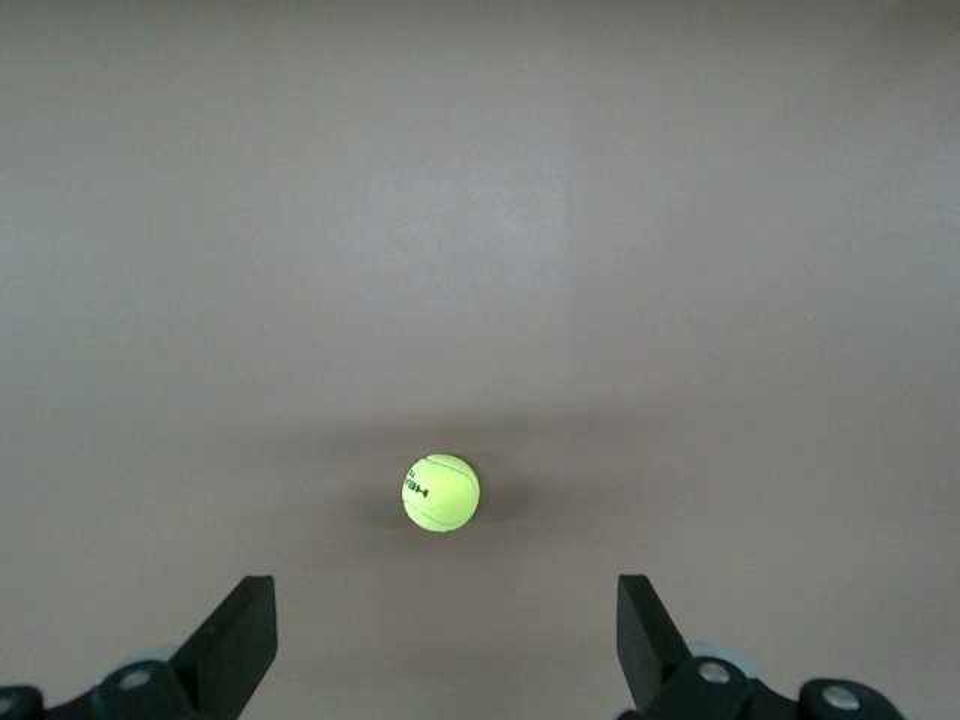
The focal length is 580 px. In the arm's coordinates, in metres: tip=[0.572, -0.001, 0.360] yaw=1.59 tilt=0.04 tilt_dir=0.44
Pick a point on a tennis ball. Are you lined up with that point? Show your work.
Tennis ball: at (441, 488)
Spot straight below the gripper: (466, 384)
Offset right in the image ≈ -0.020 m
Offset up in the image ≈ -0.076 m
Image right, in the arm's axes = (cos(yaw), sin(yaw)) = (cos(1.59), sin(1.59)) = (-0.019, 1.000)
Image up, in the arm's axes = (-sin(yaw), cos(yaw)) = (-1.000, -0.019)
Move = offset right * image right + offset up * image up = -0.020 * (-0.019, 1.000) + (-0.076) * (-1.000, -0.019) = (0.076, -0.019) m
Target = tip + move = (0.572, -0.001) + (0.076, -0.019) = (0.648, -0.020) m
Distance to move = sqrt(0.076^2 + (-0.019)^2) = 0.078 m
Lined up (within 0.02 m)? 0.078 >= 0.02, so no
